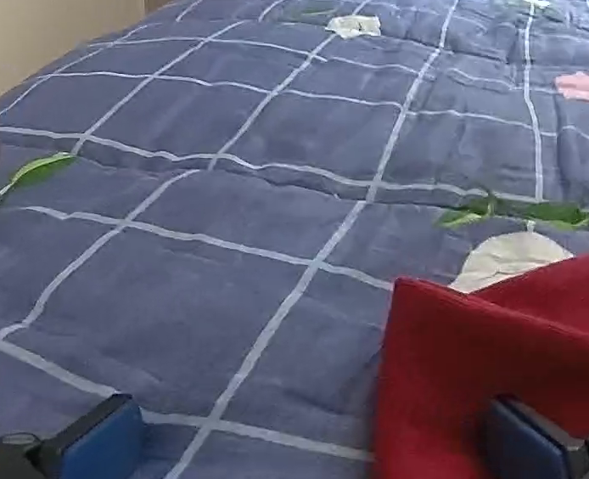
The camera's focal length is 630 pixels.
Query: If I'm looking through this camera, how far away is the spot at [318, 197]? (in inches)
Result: 9.4 in
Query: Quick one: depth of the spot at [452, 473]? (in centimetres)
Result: 12.8 cm
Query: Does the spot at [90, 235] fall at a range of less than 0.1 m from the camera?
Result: no
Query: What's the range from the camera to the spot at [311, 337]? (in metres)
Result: 0.178 m
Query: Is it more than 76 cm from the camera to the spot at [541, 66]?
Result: no
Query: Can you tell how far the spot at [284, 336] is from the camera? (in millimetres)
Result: 179 mm
